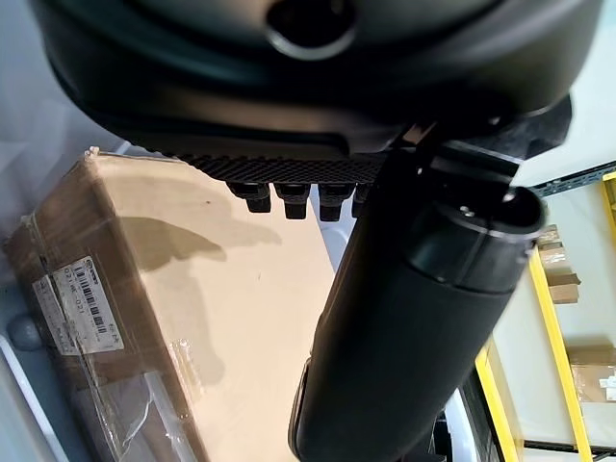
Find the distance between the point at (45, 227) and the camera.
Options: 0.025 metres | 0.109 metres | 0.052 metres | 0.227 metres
0.227 metres
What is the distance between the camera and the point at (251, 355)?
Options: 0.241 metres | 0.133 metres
0.241 metres
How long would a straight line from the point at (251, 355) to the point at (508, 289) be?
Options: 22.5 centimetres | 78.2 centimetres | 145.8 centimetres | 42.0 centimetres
22.5 centimetres
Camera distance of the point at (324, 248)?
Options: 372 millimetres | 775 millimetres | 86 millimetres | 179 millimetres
372 millimetres
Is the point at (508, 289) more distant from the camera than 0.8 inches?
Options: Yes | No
Yes
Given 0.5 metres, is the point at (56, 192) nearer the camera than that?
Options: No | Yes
Yes
